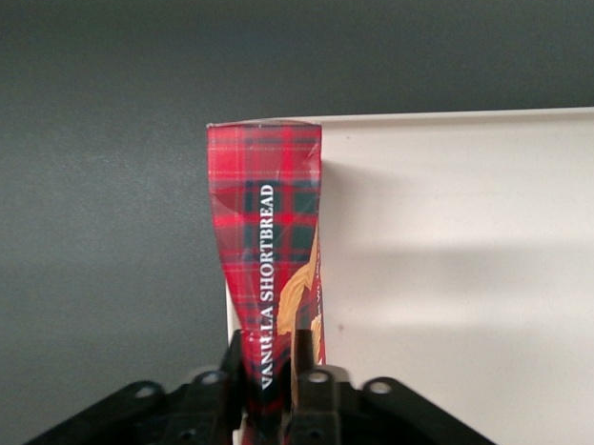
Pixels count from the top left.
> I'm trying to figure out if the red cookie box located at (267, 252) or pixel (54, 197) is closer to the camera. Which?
red cookie box located at (267, 252)
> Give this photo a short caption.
Gripper holding a shortbread package
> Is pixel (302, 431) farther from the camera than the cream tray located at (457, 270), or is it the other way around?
cream tray located at (457, 270)
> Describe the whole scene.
A black two-fingered gripper reaches in from the bottom of the view and holds a red plaid package printed with the words Vanilla Shortbread. The package is over the left edge of a plain off-white tray or shallow box. A dark grey surface surrounds the tray.
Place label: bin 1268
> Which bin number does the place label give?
1268
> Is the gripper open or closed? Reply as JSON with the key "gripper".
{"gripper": "closed"}
